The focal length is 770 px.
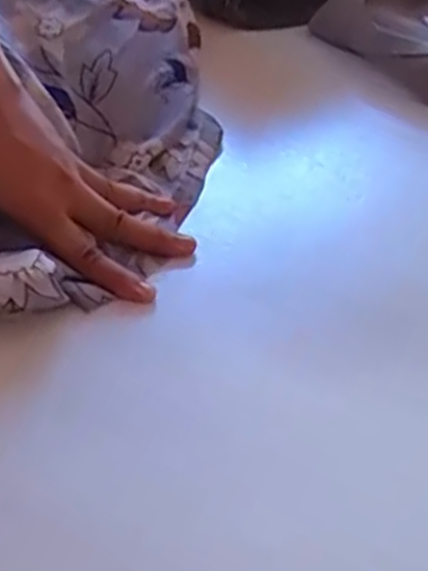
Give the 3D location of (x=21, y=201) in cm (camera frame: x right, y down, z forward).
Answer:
(-10.6, -4.5, 42.3)

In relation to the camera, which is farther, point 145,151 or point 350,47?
point 350,47

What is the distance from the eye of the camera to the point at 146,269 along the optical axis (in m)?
0.458

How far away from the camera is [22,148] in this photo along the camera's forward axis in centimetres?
41.2

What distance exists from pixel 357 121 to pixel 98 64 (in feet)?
0.664

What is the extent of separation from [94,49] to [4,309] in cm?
21.2

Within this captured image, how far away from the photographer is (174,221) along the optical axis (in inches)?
19.11

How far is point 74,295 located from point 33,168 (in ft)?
0.236

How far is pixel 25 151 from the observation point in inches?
16.29

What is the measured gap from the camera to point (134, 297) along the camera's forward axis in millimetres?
434

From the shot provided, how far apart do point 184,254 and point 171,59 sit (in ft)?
0.566

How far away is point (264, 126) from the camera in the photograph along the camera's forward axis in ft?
1.954

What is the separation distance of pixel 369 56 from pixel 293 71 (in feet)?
0.198

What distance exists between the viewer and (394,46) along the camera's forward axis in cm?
62.3

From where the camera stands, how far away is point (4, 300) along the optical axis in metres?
0.400

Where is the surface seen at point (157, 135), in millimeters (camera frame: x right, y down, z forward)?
(-39, -100, 528)

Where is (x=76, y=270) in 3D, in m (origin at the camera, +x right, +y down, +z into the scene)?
(-0.078, -0.008, 0.432)

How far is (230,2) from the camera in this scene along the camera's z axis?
2.247ft

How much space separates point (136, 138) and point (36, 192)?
4.56 inches
